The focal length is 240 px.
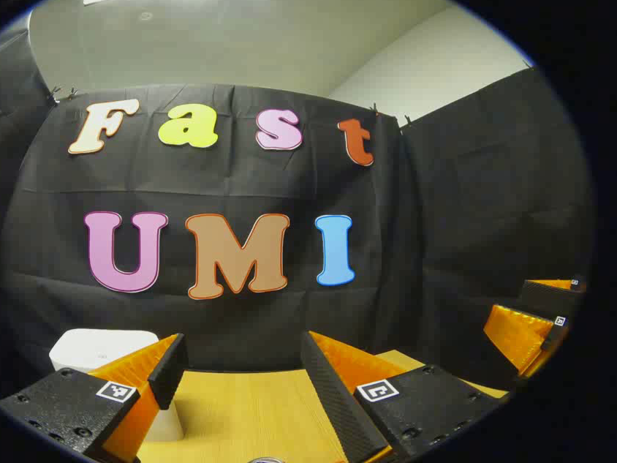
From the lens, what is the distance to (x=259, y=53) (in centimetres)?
142.7

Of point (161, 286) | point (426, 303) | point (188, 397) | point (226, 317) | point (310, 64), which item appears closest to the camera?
point (188, 397)

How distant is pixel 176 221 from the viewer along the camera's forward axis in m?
0.60

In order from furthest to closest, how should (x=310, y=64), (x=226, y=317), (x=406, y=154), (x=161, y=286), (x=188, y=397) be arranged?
(x=310, y=64)
(x=406, y=154)
(x=226, y=317)
(x=161, y=286)
(x=188, y=397)

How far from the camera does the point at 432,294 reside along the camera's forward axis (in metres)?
0.74

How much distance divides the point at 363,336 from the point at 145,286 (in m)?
0.79

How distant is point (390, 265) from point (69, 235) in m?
1.15

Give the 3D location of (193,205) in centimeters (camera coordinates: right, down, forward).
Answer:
(-34.5, -8.9, 63.1)

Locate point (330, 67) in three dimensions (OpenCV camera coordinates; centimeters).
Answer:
(33.8, -170.0, 164.8)

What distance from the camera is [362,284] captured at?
31.30 inches

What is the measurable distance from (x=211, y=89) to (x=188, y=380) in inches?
49.18

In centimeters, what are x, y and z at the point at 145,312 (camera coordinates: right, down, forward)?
(-48.5, 30.0, 54.2)

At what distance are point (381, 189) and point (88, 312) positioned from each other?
1.15 meters

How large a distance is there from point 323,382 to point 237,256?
24.02 inches

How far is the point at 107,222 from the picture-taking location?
0.51m

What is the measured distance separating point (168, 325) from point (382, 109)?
5.783 ft

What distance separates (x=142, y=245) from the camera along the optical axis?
55.4 cm

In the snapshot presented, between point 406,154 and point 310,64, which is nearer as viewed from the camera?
point 406,154

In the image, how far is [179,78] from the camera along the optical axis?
4.919 ft

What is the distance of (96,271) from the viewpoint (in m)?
0.48

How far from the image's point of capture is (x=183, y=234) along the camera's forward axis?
60.8cm

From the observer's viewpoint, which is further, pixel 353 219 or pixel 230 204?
pixel 353 219
